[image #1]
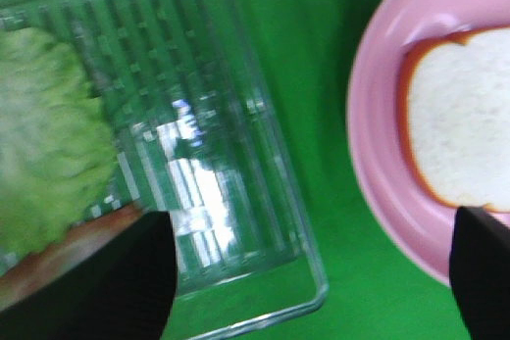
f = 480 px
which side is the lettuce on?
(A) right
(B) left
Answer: (B)
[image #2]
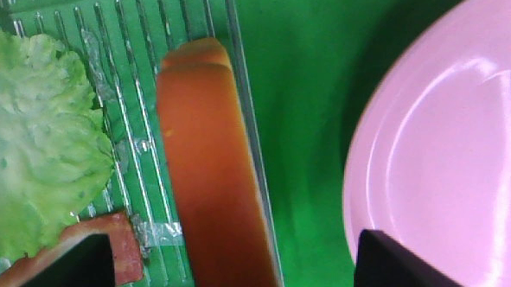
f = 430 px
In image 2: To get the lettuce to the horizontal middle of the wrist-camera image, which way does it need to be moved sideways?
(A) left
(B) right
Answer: (B)
